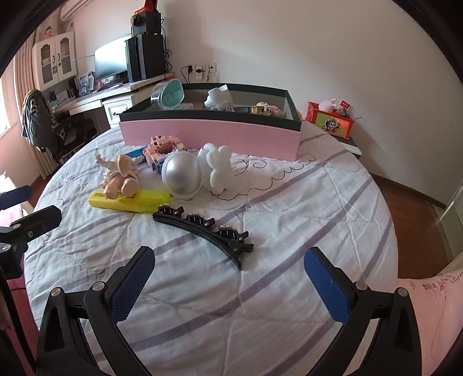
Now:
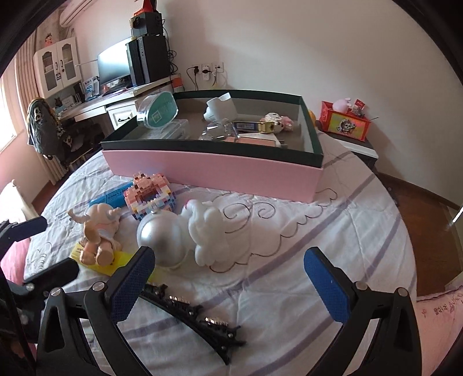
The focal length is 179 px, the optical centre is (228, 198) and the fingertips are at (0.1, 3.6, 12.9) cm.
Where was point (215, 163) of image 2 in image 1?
[219, 129]
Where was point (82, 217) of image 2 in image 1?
[108, 161]
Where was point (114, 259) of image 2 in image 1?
[136, 194]
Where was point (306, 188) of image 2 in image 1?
[289, 150]
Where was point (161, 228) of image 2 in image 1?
[184, 161]
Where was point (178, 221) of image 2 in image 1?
[196, 158]
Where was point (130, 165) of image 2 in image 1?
[145, 134]
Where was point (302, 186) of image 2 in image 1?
[286, 147]
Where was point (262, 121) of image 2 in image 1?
[255, 105]
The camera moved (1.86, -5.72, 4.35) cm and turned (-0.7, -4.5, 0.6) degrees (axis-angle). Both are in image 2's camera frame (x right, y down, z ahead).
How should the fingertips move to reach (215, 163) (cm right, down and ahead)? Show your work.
Match in image 1: (219, 129)
Lens distortion: too large to triangulate
Depth: about 16.9 cm
Right of the camera = (x - centre x) * depth / focal length = (215 - 228) * 16.9 / 179 = -1.2 cm
Down from the camera = (y - centre y) * depth / focal length = (163 - 198) * 16.9 / 179 = -3.3 cm
Offset = (right, down, depth) - fingertips = (-1.2, -3.3, 16.9) - (0.1, 3.6, 12.9) = (-1.3, -6.9, 4.0) cm
Would closing now pinch that exact spot? no
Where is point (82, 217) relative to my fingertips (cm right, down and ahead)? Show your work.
Match in image 1: (108, 161)
Lens distortion: too large to triangulate
Depth: about 12.3 cm
Right of the camera: about -13.4 cm
Down from the camera: about 1.7 cm
Offset = (right, down, depth) - fingertips = (-13.4, 1.7, 12.3) - (0.1, 3.6, 12.9) = (-13.5, -1.9, -0.6) cm
Would closing now pinch that exact spot? no
